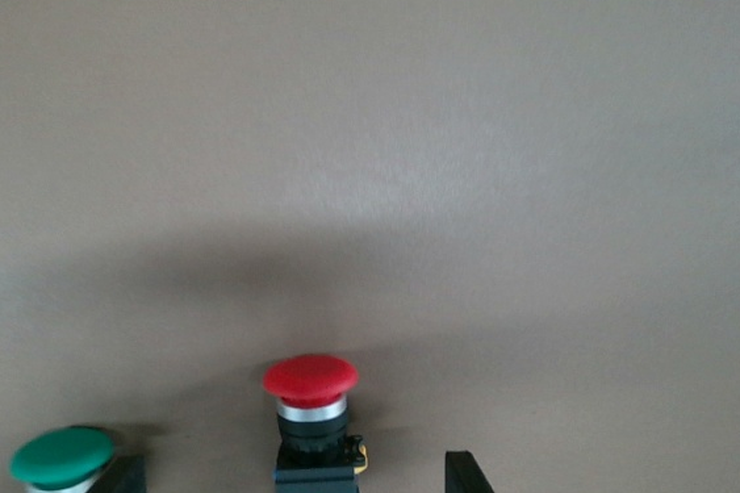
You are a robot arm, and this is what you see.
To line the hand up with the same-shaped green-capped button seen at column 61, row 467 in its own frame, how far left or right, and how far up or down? You'd move 9.9cm left and 2.4cm down.
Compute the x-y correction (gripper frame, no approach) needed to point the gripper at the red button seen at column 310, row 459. It's 0.4cm right and 2.2cm down.
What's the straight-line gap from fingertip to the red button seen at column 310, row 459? Approximately 5.1cm.
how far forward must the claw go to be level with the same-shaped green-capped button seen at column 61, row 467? 4.3cm in the pointing direction.
